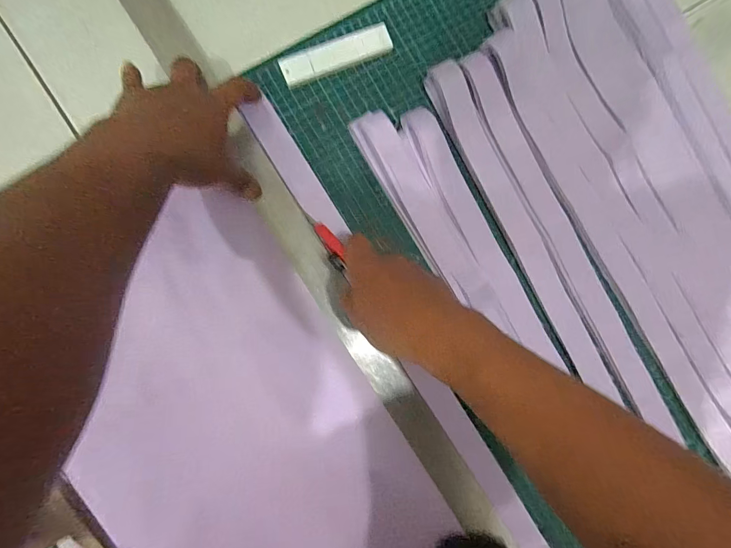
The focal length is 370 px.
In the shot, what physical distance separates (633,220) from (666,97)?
0.147 m

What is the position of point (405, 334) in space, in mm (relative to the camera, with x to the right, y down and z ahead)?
(30, 46, 279)

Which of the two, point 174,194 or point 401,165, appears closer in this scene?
point 174,194

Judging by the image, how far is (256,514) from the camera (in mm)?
380

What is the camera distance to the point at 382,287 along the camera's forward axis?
0.300m

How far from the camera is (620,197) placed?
407 mm

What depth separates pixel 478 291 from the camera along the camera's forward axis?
1.282 ft

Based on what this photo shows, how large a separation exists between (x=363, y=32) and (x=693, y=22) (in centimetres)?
39.4

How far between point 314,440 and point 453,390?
19.4 centimetres

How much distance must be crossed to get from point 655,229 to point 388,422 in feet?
1.201

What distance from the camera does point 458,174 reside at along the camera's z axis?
386mm

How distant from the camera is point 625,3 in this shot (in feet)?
1.329

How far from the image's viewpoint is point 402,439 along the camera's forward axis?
15.25 inches

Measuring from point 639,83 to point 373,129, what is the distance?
30.9 centimetres

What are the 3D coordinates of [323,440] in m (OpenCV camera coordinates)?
(-0.043, 0.173, 0.384)

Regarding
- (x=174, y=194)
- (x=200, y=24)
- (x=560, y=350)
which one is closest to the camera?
(x=174, y=194)

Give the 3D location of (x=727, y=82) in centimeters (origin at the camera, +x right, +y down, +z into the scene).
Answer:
(42.6, -22.5, 43.2)

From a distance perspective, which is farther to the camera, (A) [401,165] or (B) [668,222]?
(B) [668,222]

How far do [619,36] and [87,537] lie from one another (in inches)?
29.12

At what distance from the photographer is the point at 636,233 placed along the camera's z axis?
0.411 meters

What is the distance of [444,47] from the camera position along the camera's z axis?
39.5cm

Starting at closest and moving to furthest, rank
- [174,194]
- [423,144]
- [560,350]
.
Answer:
[174,194], [423,144], [560,350]
